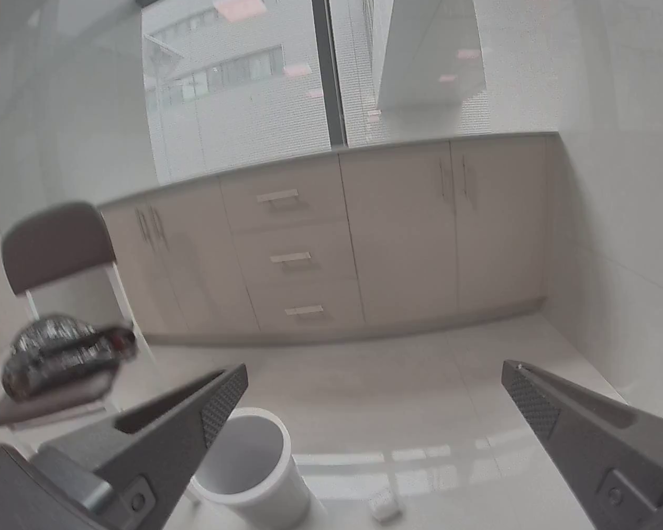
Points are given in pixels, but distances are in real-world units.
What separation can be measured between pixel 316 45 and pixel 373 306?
123.1cm

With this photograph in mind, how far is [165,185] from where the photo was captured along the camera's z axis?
0.968 metres

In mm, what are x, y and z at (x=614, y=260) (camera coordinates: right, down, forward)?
(817, 14, 537)

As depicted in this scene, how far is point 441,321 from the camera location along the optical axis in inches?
43.10

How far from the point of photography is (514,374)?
82mm

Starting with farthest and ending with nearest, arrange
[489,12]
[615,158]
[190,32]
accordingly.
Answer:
[190,32] → [489,12] → [615,158]

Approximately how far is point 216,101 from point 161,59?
516 mm

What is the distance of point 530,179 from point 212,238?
120.7 centimetres

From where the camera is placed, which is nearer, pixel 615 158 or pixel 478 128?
pixel 615 158

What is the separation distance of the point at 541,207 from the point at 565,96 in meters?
0.407

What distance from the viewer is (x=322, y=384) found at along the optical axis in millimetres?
987

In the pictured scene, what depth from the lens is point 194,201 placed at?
97.3cm

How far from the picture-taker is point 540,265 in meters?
0.885

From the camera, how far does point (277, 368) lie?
3.644 ft

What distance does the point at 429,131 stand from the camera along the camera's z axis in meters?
1.271

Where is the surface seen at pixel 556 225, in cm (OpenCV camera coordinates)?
(83.8, -12.7, 79.8)

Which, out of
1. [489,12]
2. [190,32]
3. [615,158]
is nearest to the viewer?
[615,158]

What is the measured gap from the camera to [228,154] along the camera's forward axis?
56.17 inches

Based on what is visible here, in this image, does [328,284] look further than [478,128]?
No

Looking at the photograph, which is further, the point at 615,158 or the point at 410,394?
the point at 410,394

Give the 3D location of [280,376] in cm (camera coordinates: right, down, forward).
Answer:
(-20.8, 44.6, 106.6)

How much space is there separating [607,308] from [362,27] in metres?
1.622

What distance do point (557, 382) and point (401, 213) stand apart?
86.8 centimetres
